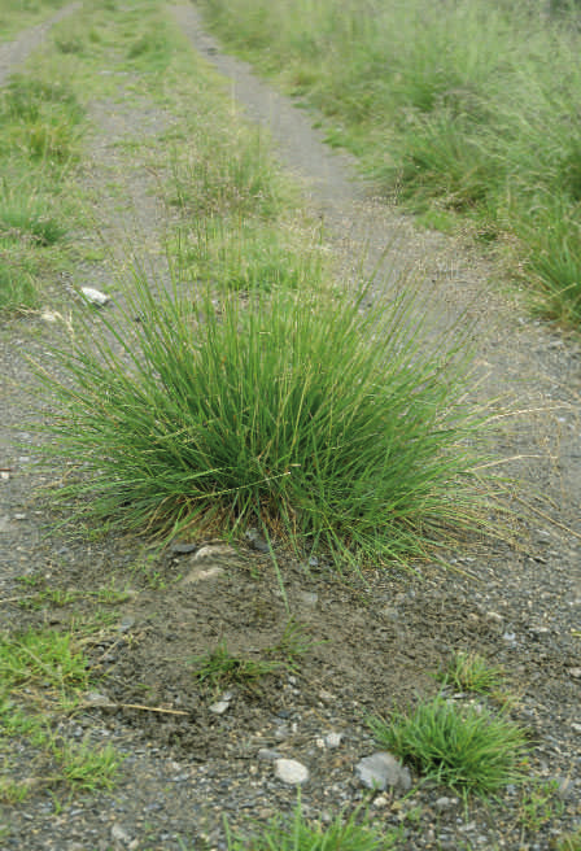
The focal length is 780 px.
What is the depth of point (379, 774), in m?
2.008
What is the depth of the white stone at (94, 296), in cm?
487.7
